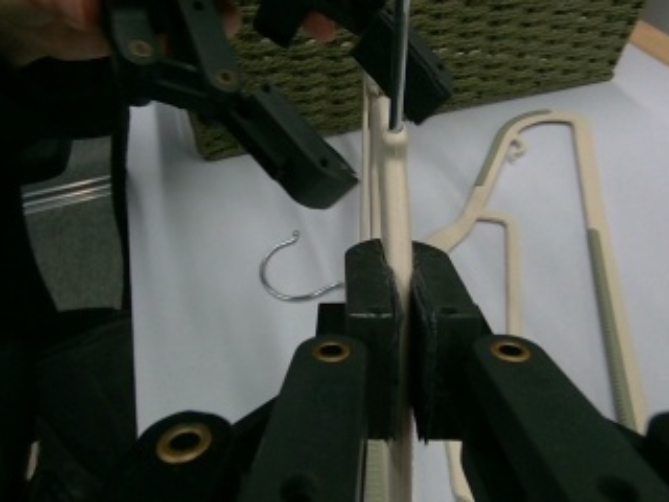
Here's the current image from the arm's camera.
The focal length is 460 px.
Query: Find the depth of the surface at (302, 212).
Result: Somewhere near 30.8cm.
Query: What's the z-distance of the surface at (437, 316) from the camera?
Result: It's 7.4cm away.
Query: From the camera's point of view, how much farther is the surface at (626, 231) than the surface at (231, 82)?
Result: Around 15.7cm deeper.
